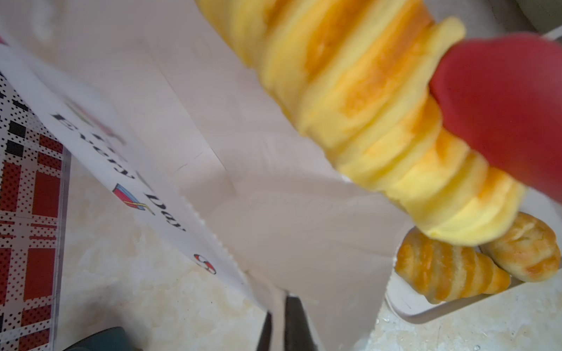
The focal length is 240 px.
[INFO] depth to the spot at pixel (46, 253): 14.8 inches
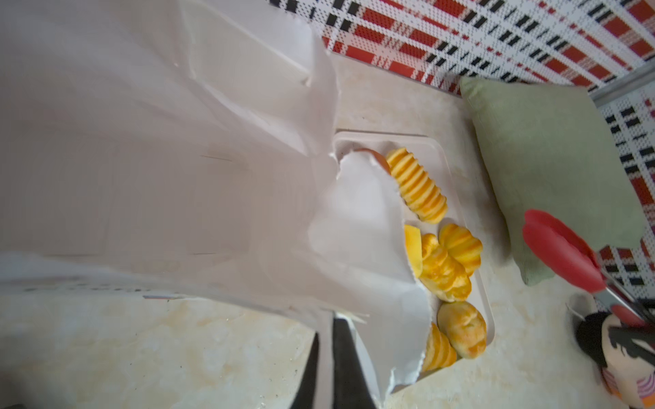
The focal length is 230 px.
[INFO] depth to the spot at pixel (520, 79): 23.8 inches
